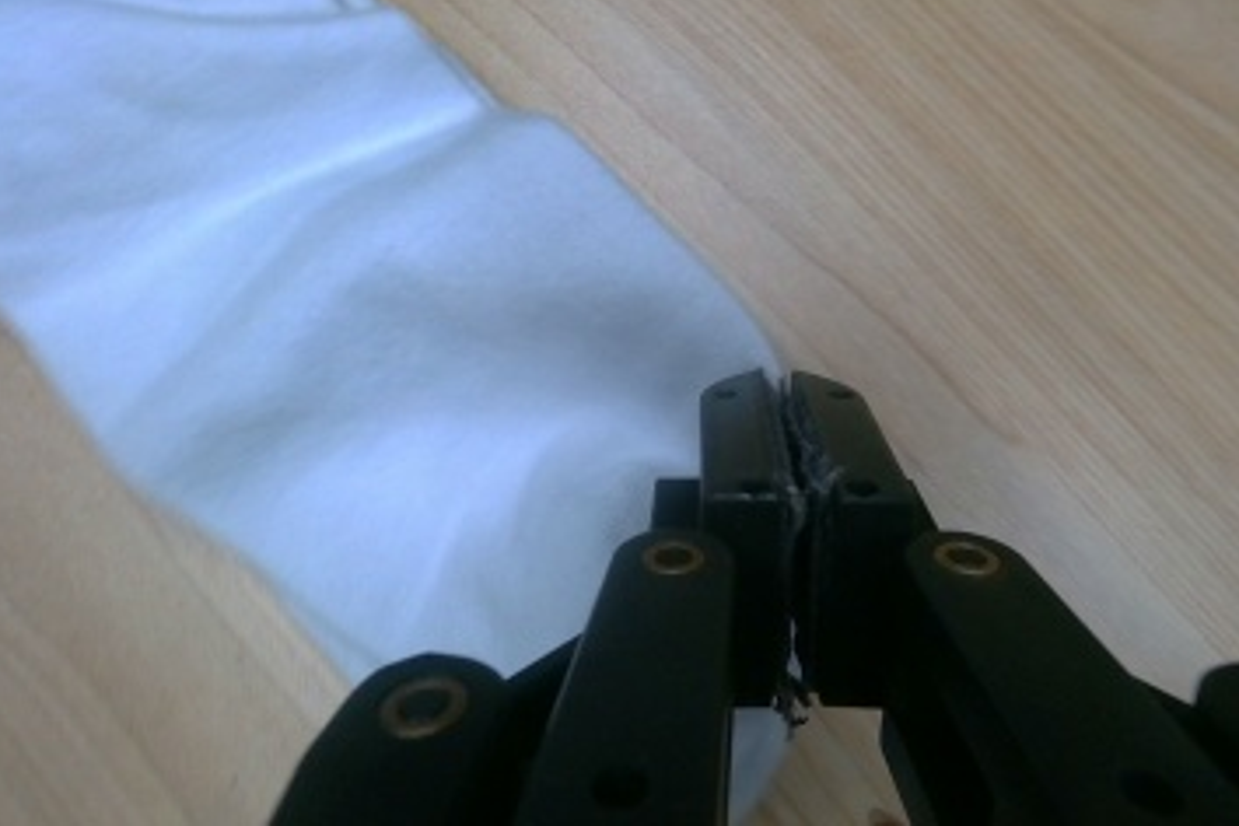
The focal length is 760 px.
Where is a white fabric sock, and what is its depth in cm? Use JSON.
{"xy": [369, 320], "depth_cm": 11.1}
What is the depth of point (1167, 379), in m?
0.142
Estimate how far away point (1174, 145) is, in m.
0.154
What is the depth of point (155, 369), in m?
0.126
